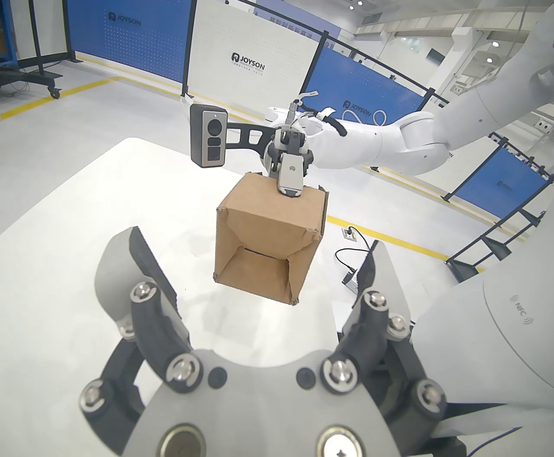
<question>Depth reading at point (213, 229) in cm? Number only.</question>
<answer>45.9</answer>
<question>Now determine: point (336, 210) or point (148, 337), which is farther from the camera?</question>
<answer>point (336, 210)</answer>
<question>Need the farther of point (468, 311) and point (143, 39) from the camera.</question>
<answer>point (143, 39)</answer>
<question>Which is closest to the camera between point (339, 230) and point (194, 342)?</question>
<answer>point (194, 342)</answer>
